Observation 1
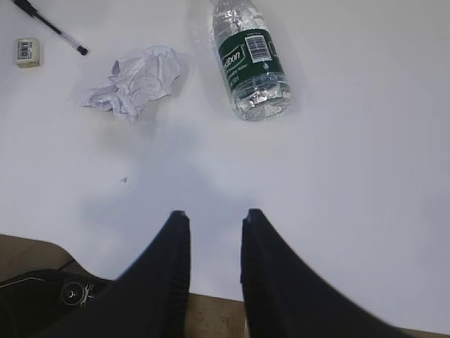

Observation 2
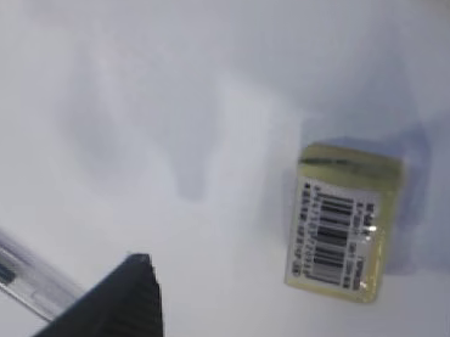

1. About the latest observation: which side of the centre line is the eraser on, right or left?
right
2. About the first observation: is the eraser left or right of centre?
left
